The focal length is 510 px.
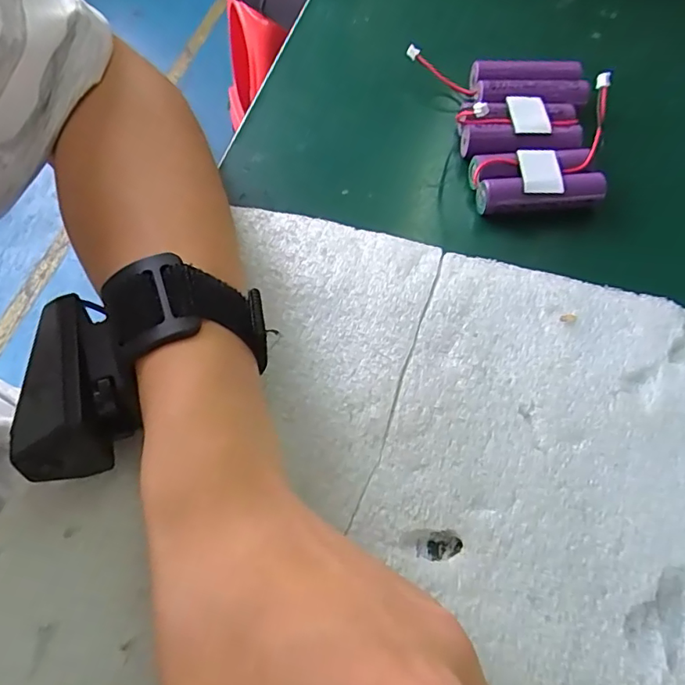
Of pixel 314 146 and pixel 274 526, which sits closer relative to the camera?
pixel 274 526

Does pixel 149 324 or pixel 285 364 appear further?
pixel 285 364

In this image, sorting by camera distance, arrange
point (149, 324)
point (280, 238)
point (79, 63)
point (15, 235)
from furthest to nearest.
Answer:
point (15, 235) → point (280, 238) → point (79, 63) → point (149, 324)

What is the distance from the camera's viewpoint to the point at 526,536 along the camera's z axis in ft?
0.645

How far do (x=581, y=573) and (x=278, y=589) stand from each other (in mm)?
125

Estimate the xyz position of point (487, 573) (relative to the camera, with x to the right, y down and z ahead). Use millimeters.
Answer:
(54, 86, 191)

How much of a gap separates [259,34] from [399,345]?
966mm

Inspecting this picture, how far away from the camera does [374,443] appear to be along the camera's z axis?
21.2 centimetres

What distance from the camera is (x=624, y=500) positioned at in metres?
0.203

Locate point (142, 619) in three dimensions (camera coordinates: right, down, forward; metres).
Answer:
(-0.070, 0.097, 0.180)

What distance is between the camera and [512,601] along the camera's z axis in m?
0.186

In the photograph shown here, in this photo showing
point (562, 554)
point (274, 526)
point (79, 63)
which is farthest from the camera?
point (79, 63)

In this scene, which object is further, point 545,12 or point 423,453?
point 545,12

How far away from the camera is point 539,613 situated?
0.185m

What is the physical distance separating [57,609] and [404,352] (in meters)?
0.164

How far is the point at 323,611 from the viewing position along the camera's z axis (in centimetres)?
12.5

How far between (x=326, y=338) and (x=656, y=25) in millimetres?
366

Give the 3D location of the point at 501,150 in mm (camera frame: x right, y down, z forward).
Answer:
(88, -106, 284)

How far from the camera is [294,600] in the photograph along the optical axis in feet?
0.414

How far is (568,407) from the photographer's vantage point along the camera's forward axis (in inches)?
8.63

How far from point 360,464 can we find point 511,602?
7.3 cm

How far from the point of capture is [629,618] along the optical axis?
7.29 inches

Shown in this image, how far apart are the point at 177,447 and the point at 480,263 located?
0.174 m
